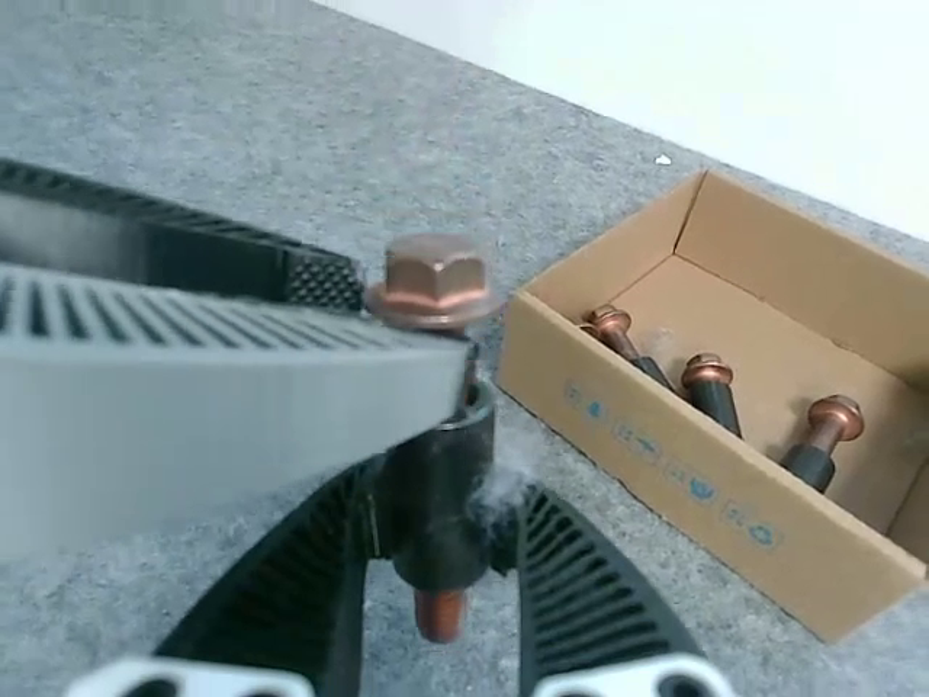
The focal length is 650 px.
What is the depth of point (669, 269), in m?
0.348
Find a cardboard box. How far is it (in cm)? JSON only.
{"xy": [717, 269], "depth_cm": 33.8}
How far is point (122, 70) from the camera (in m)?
0.449
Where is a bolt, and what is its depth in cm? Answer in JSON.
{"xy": [836, 421], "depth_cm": 26.4}
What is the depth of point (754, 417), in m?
0.282
